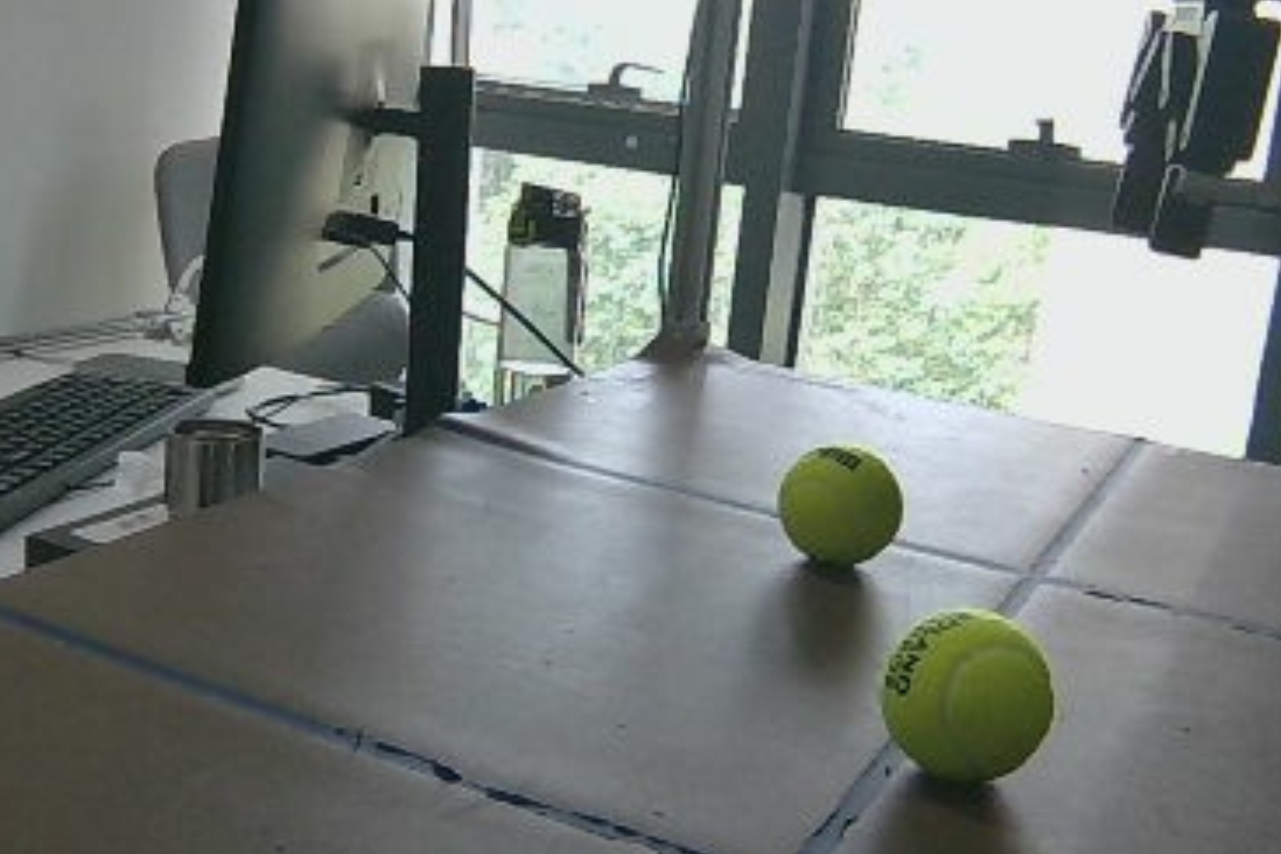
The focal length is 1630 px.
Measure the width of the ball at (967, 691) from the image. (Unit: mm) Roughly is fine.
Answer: About 63 mm.
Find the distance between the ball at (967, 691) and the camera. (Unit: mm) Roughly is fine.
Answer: Estimated at 626 mm.
